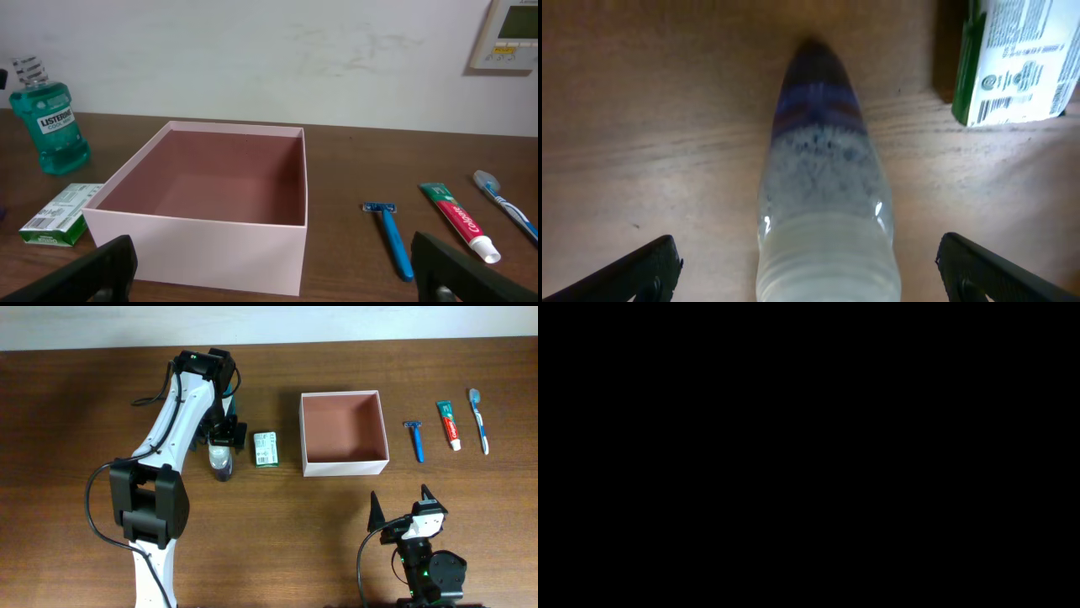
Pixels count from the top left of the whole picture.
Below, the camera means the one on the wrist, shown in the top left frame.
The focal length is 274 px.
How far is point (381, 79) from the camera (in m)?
0.566
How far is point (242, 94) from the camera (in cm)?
61.2
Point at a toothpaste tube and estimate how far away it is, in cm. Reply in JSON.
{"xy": [458, 220], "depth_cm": 33.1}
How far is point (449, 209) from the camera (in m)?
0.350
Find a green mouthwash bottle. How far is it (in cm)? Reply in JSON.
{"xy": [48, 126], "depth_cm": 40.2}
